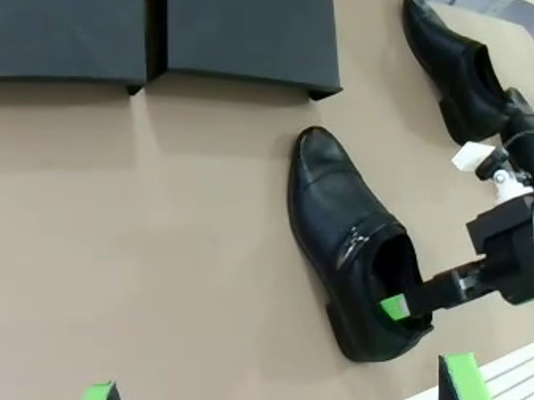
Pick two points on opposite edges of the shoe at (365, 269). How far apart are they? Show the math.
Actual size ≈ 27.0 cm
Edge pixels: (308, 129), (400, 355)
Size in the image = √((400 − 308)² + (355 − 129)²) = 244 px
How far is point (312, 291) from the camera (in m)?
0.615
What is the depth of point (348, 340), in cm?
58.3
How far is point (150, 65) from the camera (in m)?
0.591
